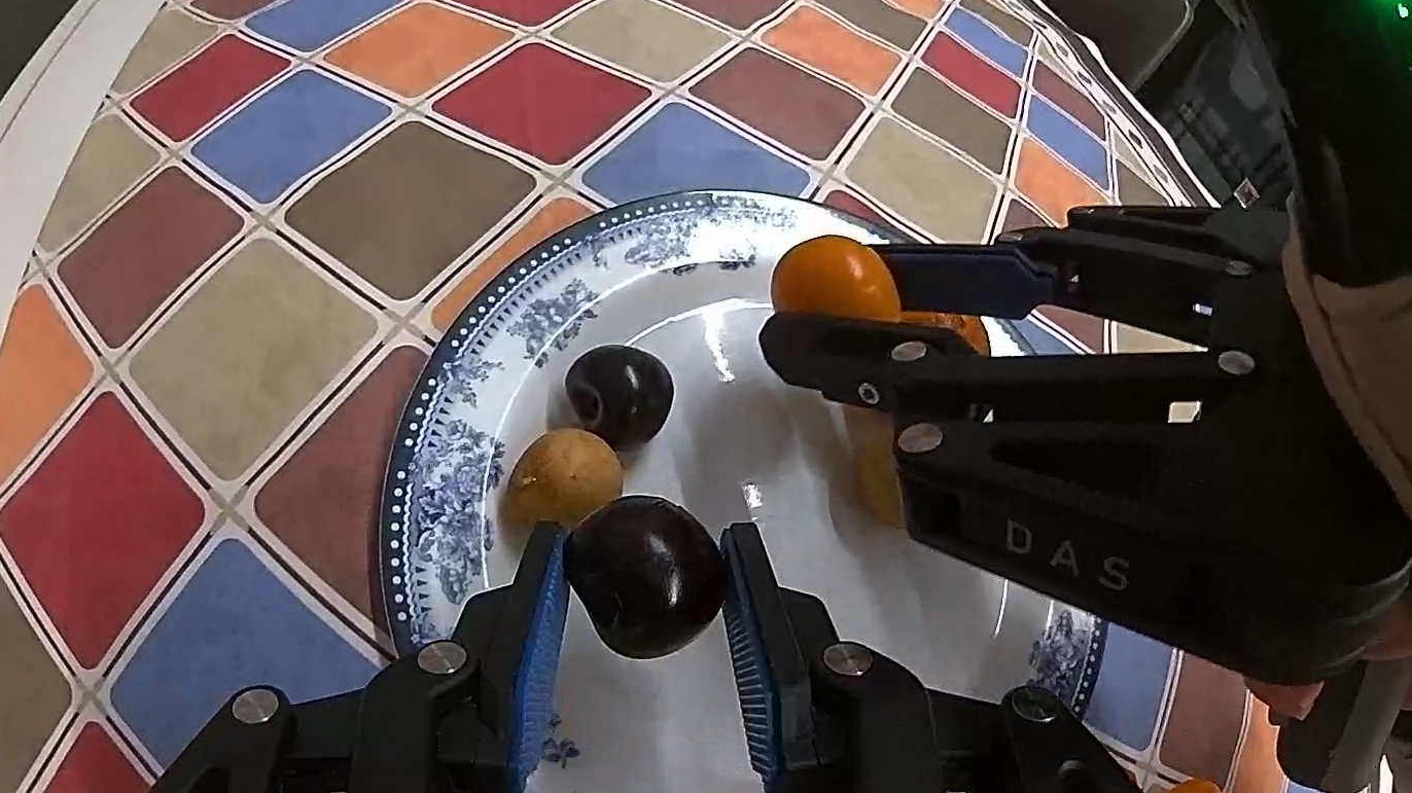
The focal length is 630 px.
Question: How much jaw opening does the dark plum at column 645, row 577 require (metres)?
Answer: 0.026 metres.

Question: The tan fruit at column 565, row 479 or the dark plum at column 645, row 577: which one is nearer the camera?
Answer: The dark plum.

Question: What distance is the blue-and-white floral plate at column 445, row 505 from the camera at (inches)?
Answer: 5.7 inches.

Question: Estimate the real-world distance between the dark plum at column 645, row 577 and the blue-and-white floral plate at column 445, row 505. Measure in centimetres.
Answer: 6.3 centimetres.

